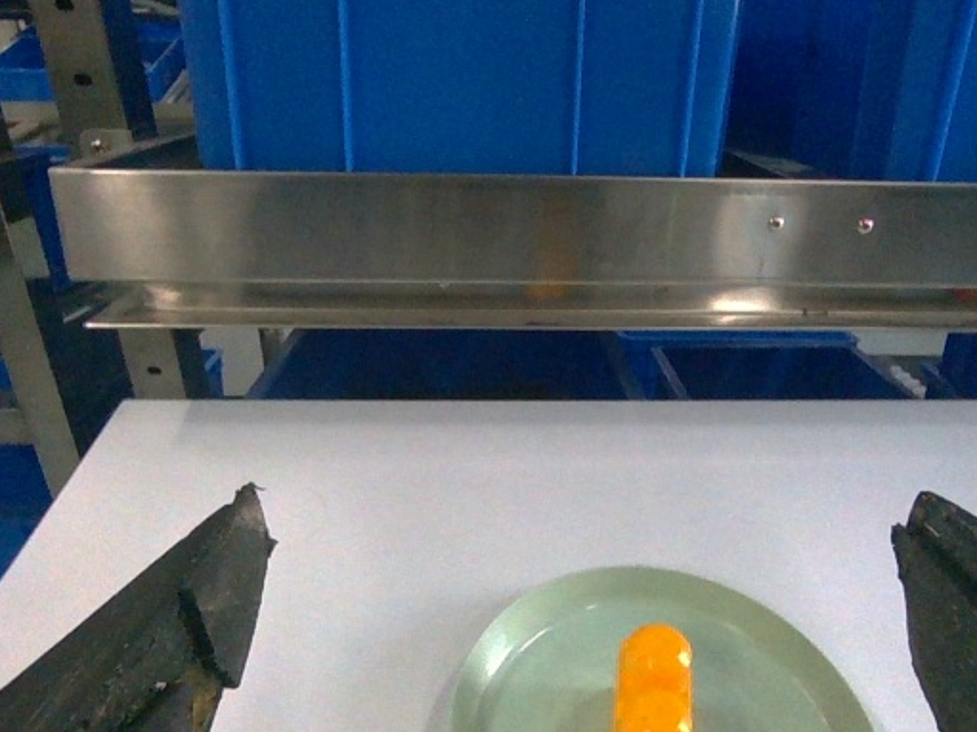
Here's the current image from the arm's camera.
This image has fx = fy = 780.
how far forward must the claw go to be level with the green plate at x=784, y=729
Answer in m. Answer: About 0.137 meters along the axis.
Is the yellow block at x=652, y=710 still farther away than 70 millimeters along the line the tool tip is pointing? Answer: Yes.
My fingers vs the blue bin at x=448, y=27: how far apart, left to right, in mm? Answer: Close to 41 millimeters left.
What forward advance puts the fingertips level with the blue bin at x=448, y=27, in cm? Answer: Still 39.4 centimeters.
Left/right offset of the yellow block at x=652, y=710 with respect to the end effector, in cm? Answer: 4.7 centimeters right, roughly.
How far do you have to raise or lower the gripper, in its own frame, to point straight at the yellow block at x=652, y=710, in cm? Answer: It's 19.8 centimeters down.
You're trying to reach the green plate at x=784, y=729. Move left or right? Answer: Right.
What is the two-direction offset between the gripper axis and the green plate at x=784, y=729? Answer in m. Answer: The gripper should go 0.116 meters right and 0.251 meters down.
